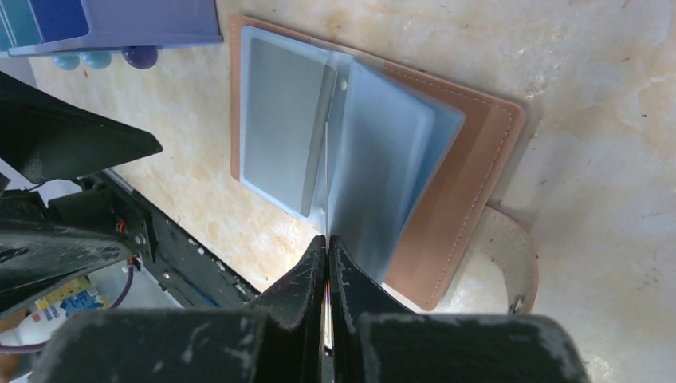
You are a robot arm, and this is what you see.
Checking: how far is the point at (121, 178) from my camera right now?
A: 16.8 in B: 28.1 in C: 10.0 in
A

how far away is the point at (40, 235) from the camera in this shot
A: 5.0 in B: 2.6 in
A

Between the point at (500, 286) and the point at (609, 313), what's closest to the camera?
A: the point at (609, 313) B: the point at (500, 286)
A

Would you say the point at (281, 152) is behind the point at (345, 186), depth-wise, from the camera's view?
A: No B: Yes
B

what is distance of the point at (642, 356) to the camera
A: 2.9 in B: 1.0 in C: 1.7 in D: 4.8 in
D

